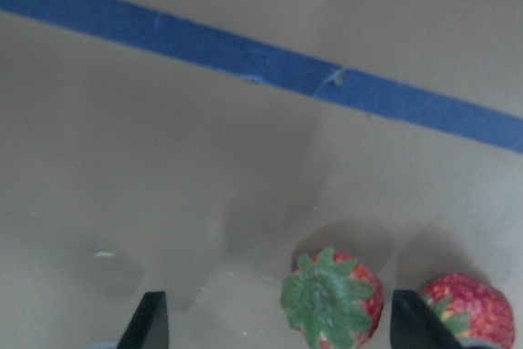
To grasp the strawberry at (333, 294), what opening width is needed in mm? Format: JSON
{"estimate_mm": 30}
